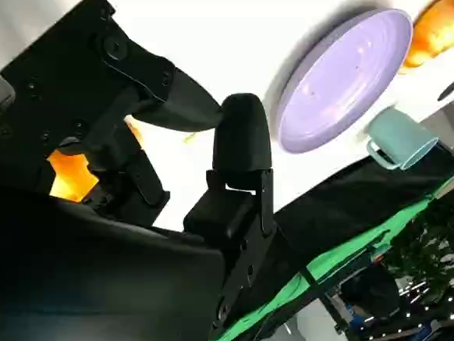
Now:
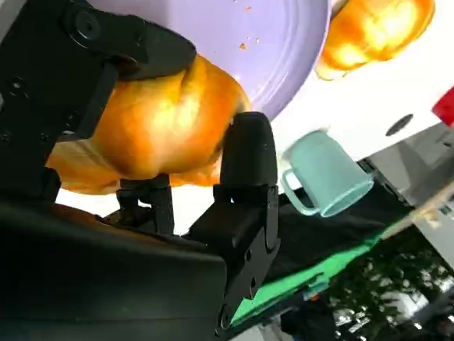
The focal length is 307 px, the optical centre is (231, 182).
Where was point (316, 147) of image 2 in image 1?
[390, 119]
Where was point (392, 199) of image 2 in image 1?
[446, 155]
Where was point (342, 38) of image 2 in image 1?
[416, 50]
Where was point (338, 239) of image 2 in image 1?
[401, 197]
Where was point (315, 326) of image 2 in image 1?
[377, 294]
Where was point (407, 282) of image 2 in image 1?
out of view
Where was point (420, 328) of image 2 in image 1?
out of view
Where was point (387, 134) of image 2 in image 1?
[439, 99]
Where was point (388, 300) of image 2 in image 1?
[450, 262]
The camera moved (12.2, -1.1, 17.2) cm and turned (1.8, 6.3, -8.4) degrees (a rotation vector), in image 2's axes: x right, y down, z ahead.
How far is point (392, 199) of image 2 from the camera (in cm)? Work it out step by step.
In image 1: (446, 155)
Lens distortion: small
Corrected for the turn = (446, 155) rotated by (-1.8, -6.3, 8.4) degrees = (400, 193)
Shift in x = 400 − 392 = 8 px, too small to triangulate
Depth ≈ 97.3 cm
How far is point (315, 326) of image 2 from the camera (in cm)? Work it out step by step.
In image 1: (377, 294)
Lens distortion: small
Corrected for the turn = (377, 294) rotated by (-1.8, -6.3, 8.4) degrees = (321, 317)
Shift in y = 317 − 326 = -9 px, too small to triangulate
Depth ≈ 292.0 cm
